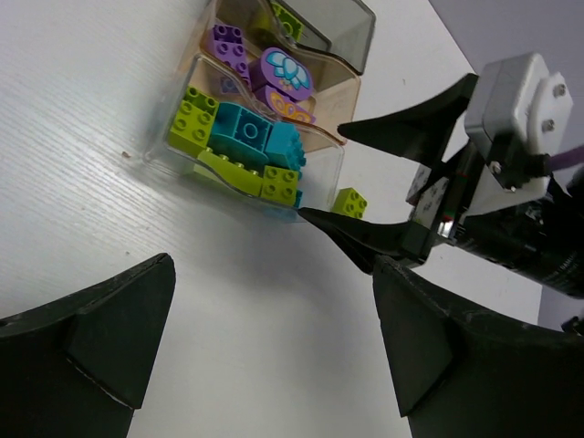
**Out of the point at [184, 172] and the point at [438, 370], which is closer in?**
The point at [438, 370] is nearer the lens.

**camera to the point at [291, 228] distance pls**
384 mm from the camera.

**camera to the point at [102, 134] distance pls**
Its depth is about 281 mm.

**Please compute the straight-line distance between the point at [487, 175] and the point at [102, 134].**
Around 275 mm.

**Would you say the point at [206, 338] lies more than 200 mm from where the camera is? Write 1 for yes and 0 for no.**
1

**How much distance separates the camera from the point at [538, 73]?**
Close to 160 mm.

